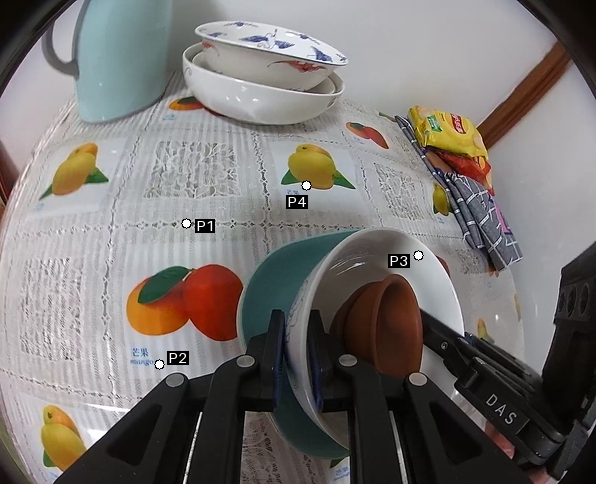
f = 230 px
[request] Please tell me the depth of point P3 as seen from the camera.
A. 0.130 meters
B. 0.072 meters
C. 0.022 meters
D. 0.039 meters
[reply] A
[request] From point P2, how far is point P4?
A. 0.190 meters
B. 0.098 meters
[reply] A
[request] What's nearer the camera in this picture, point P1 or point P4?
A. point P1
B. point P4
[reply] A
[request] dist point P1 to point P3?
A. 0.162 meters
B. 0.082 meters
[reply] A
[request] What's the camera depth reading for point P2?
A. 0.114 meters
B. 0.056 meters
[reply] A
